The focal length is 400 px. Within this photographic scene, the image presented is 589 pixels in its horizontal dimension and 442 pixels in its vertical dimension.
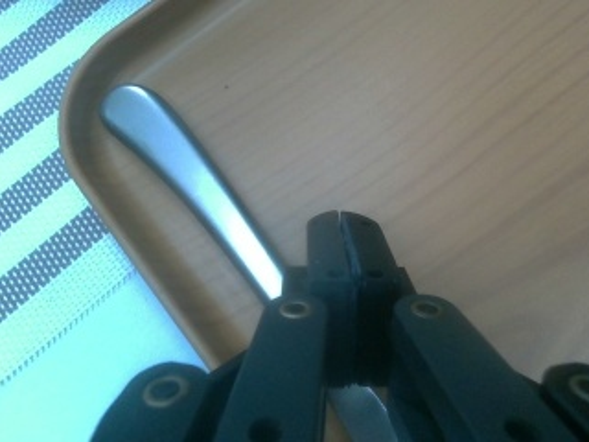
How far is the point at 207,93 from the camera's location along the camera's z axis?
0.419 feet

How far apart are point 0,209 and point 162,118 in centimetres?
5.9

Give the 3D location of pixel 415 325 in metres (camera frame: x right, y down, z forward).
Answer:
(0.020, 0.018, 0.067)

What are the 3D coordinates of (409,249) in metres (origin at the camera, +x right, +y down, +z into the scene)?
(0.033, 0.008, 0.115)

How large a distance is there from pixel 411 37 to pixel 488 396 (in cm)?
11.3

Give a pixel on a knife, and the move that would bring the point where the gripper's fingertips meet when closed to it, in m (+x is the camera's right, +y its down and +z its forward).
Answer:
(188, 179), offset (-0.043, -0.020, 0.006)

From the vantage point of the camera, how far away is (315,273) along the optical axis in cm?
7.9

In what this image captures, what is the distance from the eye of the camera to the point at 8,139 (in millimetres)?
132

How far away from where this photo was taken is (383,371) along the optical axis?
7.9 centimetres

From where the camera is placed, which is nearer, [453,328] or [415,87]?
[453,328]

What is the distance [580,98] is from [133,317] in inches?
5.97

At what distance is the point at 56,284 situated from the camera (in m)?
0.122

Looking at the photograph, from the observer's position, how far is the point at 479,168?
11.9 centimetres

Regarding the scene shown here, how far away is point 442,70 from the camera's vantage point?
12.5cm

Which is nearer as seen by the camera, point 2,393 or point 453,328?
point 453,328

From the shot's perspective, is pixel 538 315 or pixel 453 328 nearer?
pixel 453 328

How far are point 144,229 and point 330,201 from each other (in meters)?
0.055

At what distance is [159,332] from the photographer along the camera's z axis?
4.64 inches
